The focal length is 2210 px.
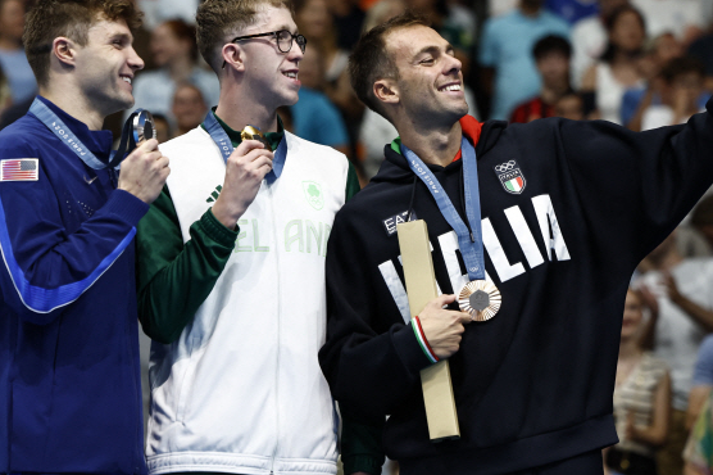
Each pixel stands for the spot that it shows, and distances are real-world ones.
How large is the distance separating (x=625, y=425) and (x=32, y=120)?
6078 millimetres

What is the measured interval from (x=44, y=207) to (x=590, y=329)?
1.83m

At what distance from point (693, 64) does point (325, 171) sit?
983 cm

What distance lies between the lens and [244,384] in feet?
24.0

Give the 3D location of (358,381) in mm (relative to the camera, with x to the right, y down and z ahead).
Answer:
(6, 477, 7306)

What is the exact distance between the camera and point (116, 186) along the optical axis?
764 cm

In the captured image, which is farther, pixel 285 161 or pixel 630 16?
pixel 630 16

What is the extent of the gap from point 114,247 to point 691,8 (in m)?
14.0

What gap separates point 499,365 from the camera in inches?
283

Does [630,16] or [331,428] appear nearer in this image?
[331,428]

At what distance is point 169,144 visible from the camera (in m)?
7.93

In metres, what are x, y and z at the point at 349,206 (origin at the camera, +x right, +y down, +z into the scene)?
(-0.02, -0.11, 7.82)

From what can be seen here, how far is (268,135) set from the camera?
8.03 metres

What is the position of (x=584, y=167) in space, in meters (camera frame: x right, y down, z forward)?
(0.78, -0.24, 7.60)

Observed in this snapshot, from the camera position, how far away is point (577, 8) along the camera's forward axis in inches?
808

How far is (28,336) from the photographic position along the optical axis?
22.6 feet

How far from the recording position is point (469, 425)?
7.13 meters

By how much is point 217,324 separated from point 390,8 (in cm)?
1151

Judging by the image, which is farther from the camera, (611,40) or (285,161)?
(611,40)

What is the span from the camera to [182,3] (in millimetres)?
19624

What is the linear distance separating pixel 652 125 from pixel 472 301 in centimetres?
1063
